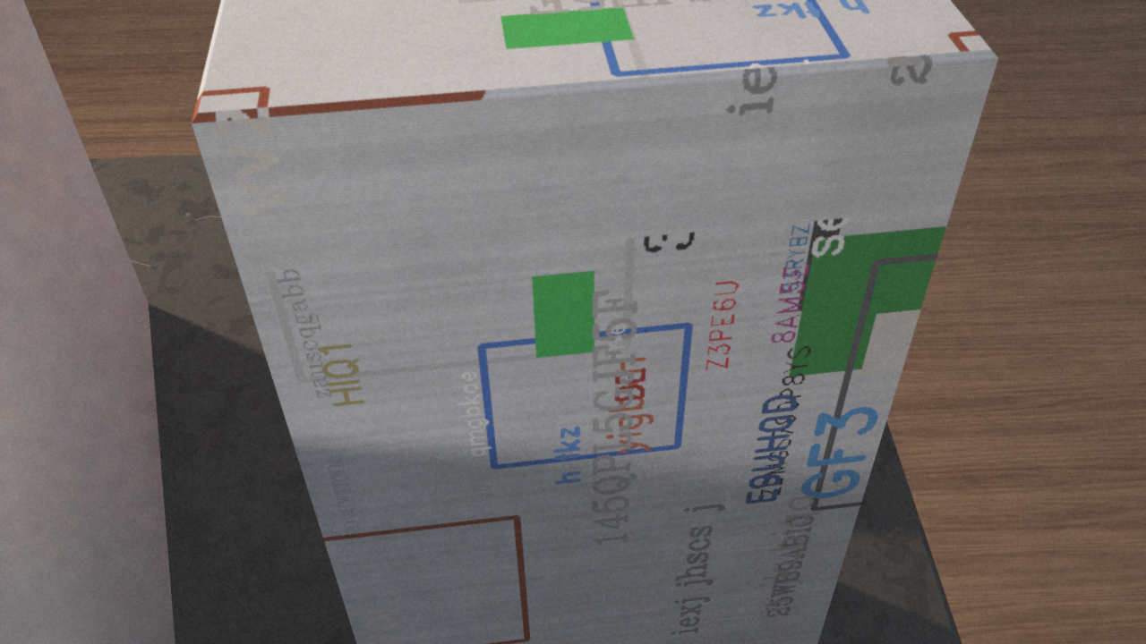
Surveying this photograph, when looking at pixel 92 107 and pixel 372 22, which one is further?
pixel 92 107

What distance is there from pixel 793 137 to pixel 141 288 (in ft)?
0.86

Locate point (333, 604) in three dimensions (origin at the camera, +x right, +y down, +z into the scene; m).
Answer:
(-0.060, 0.071, 0.257)

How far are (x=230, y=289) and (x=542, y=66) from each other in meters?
0.25

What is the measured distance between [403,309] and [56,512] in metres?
0.09

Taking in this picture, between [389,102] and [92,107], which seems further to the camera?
[92,107]

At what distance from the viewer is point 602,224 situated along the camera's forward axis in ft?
0.44

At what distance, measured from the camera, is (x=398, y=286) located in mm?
137

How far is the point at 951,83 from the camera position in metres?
0.13

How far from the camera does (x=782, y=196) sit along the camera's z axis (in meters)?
0.14

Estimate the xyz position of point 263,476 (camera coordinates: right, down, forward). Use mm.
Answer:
(-86, 43, 286)

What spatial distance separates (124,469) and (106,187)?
0.18 m

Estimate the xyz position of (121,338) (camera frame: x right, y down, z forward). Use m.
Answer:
(-0.122, 0.004, 0.279)

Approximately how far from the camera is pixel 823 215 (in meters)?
0.14

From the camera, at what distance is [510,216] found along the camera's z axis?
132mm

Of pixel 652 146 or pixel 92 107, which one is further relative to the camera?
pixel 92 107

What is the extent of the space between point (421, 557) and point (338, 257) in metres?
0.07

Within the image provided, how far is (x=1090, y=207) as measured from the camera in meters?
1.58

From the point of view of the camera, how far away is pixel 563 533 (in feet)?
0.60

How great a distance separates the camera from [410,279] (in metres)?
0.14

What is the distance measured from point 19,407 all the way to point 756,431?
0.410 feet
